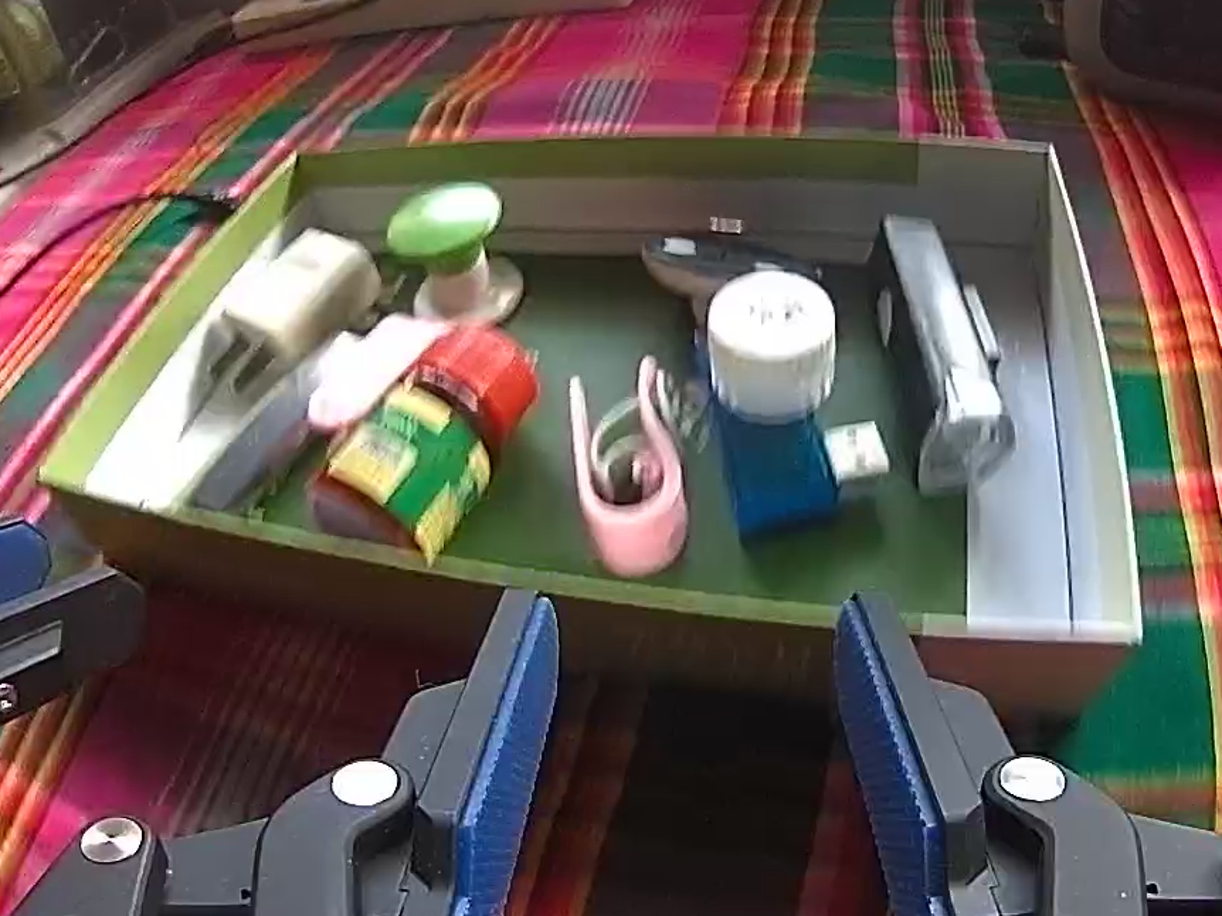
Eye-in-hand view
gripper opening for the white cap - 0.026 m
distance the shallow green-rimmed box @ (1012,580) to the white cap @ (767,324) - 0.075 m
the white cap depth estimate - 0.182 m
